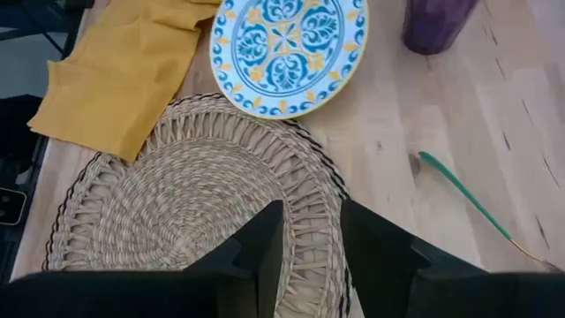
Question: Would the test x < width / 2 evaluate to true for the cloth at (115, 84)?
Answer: yes

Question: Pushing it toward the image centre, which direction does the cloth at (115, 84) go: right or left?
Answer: right

